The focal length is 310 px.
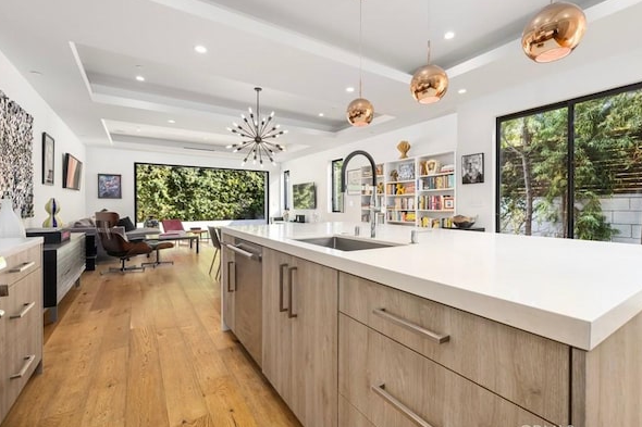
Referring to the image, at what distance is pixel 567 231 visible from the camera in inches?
149

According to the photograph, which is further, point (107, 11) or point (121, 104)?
point (121, 104)

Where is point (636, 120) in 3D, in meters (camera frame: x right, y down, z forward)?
(3.35, -0.99, 3.20)

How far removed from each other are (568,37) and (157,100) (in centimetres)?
550

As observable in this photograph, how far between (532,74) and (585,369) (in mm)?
4266

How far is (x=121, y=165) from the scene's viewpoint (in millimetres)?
8902

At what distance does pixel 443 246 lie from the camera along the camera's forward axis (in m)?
1.49

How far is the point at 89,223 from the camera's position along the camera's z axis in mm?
6211

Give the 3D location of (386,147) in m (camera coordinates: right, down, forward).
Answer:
(1.44, -1.44, 6.75)

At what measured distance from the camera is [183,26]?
278cm

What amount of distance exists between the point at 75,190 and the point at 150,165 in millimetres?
2788

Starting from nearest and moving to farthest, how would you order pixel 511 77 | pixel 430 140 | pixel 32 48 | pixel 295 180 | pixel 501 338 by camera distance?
1. pixel 501 338
2. pixel 32 48
3. pixel 511 77
4. pixel 430 140
5. pixel 295 180

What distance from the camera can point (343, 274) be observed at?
1.17 meters

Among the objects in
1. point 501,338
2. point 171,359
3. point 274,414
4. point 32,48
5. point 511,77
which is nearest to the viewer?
point 501,338

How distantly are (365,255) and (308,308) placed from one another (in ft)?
1.35

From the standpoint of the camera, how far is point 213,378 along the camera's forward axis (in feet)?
6.74

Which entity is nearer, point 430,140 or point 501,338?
point 501,338

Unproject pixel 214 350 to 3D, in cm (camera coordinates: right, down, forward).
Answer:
(-81, 105, 244)

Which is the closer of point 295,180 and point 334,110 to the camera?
point 334,110

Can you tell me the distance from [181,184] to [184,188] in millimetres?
160

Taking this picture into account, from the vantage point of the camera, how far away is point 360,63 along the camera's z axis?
11.7 ft

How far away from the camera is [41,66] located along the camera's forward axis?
3.45 m

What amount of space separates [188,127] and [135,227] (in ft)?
12.8
